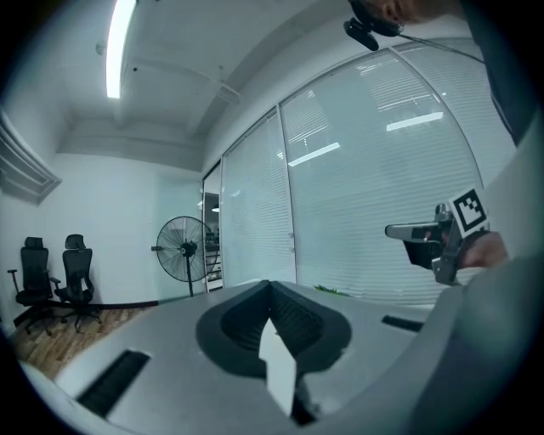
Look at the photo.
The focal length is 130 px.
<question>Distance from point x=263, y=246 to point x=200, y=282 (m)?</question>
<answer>1.86 meters</answer>
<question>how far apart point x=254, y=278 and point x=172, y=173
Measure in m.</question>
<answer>2.31 meters</answer>
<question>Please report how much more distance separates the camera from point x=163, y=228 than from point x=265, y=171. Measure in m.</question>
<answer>0.17 meters</answer>
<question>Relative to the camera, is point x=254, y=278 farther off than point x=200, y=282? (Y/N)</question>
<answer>N</answer>
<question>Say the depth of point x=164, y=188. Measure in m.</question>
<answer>1.83 meters</answer>
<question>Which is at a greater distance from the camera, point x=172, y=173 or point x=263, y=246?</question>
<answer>point x=172, y=173</answer>
